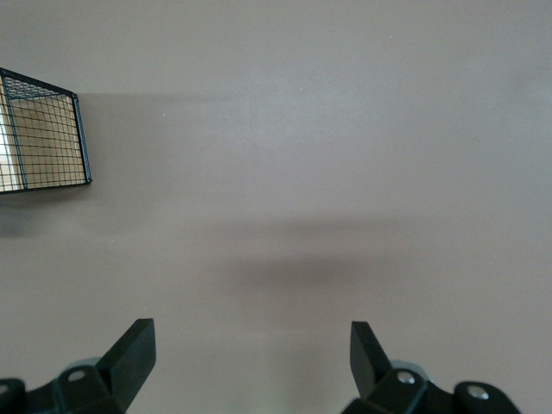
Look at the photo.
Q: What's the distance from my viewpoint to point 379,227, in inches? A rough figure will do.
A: 23 inches
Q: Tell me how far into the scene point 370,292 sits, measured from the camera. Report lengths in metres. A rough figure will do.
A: 0.59 metres
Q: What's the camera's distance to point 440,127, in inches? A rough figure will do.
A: 21 inches
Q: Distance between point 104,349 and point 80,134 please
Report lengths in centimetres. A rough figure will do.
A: 40 centimetres
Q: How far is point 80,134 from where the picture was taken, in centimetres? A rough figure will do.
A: 57 centimetres
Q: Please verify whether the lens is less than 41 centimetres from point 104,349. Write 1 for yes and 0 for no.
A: 0
